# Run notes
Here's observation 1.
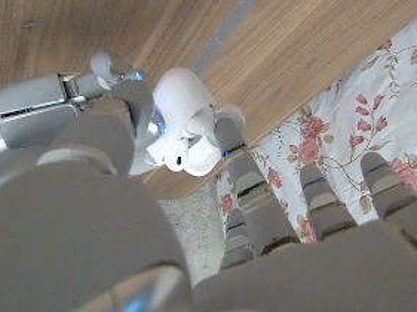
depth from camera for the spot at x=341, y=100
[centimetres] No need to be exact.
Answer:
61cm
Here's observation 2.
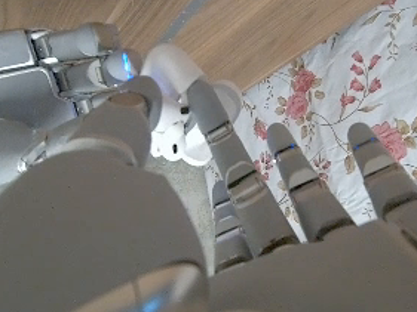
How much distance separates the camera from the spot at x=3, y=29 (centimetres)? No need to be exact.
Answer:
44cm
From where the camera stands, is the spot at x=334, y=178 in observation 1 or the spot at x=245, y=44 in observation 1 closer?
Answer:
the spot at x=245, y=44 in observation 1
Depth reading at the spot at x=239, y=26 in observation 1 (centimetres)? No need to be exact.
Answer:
45cm
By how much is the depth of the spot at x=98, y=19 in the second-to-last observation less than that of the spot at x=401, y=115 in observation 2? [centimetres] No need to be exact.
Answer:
9cm
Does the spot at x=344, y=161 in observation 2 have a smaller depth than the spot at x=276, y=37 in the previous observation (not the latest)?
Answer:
no
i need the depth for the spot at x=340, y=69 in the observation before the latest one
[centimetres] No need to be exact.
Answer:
57cm
